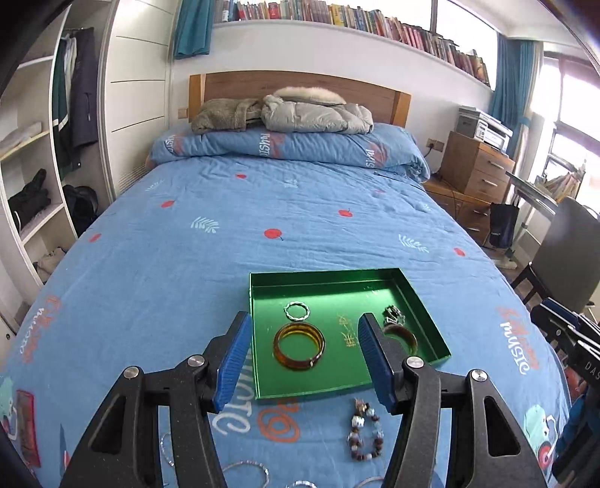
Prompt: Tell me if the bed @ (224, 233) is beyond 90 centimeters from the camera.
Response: No

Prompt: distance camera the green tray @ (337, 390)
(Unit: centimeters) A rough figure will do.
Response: 25 centimeters

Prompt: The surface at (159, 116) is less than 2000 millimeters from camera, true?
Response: Yes

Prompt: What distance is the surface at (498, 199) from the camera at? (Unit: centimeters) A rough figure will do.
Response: 138 centimeters

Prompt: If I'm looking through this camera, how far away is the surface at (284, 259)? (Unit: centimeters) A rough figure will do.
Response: 48 centimeters

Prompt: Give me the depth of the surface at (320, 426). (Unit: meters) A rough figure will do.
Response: 0.23 meters

